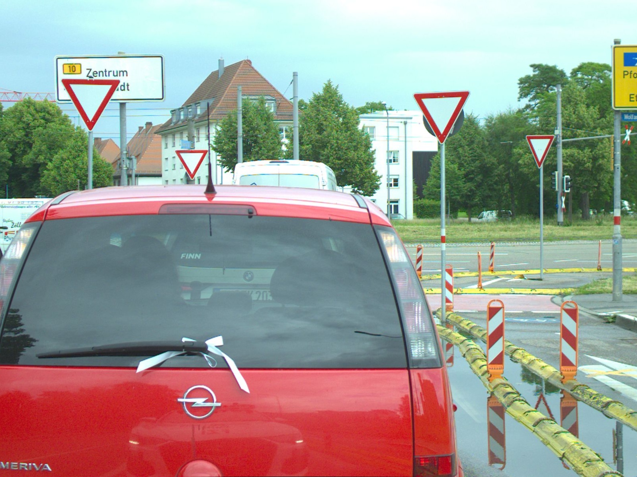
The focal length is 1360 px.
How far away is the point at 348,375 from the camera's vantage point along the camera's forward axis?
158 inches

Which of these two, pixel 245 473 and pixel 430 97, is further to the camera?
pixel 430 97

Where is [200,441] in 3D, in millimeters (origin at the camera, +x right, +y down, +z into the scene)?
(-337, 576, 3899)

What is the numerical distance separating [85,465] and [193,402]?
1.18ft

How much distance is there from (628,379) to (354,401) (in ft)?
31.2

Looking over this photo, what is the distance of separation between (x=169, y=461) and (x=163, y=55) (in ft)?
65.3

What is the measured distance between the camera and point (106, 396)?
393 cm

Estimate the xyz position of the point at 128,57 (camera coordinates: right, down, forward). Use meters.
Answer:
(-3.22, -3.05, 23.06)

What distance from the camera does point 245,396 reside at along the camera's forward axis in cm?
394

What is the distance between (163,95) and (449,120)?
19.9ft

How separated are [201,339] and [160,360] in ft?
0.76

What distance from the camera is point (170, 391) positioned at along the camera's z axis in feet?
12.9

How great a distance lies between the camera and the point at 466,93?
19.1m

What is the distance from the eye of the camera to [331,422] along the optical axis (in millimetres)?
3950

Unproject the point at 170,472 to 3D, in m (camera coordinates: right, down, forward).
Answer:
(-0.42, 0.66, 3.90)

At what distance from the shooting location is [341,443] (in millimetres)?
3951

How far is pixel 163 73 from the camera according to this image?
2321cm

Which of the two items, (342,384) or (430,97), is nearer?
(342,384)

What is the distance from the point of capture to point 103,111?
18940 mm

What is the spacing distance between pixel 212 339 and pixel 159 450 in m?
0.36
